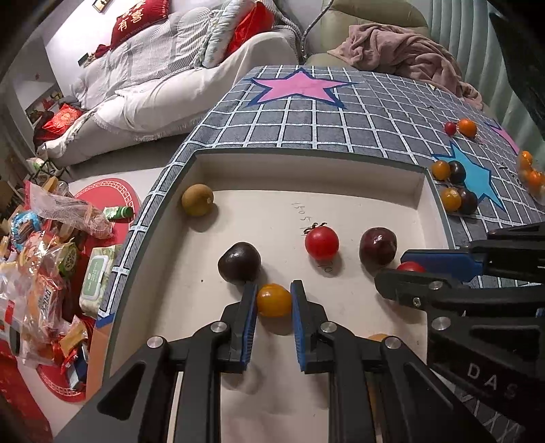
(1) For a two-finger grasp, how wide is the red tomato at pixel (321,243)?
Solution: 2.2 cm
(2) Range to the orange tomato at pixel (274,301)?
A: 20.7 cm
B: 39.0 cm
C: 5.8 cm
D: 11.0 cm
Solution: D
(3) Find which of the brown fruit and the red tomato at pixel (321,243) lies farther from the camera.
A: the red tomato
B: the brown fruit
Solution: B
(4) Can the hand, opened 4 cm, get around the dark plum?
A: No
B: Yes
Solution: B
(5) How long would a straight line from the orange tomato at pixel (274,301) to the red tomato at pixel (321,243) be?
A: 1.0 cm
B: 2.1 cm
C: 4.6 cm
Solution: C
(6) Which is nearer to the camera, would you say: the sofa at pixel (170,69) or the dark plum?
A: the dark plum
B: the sofa
Solution: A
